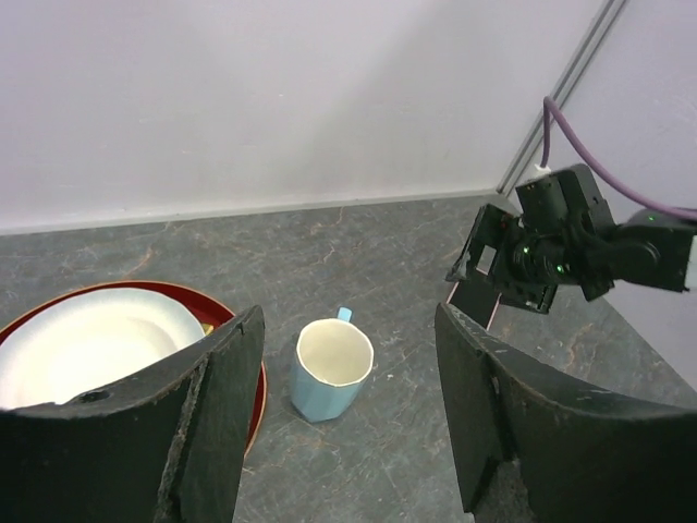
Depth estimate for the surface at (599, 122), please. [cm] 82.0 centimetres
Depth estimate for the surface at (146, 234), please. [cm] 64.2 centimetres
Depth estimate for the surface at (233, 326), please. [cm] 12.3 centimetres
Depth estimate for the surface at (480, 316), please. [cm] 67.7 centimetres
Depth estimate for the surface at (200, 243), please. [cm] 65.8 centimetres
Depth estimate for the surface at (579, 304), please. [cm] 78.1 centimetres
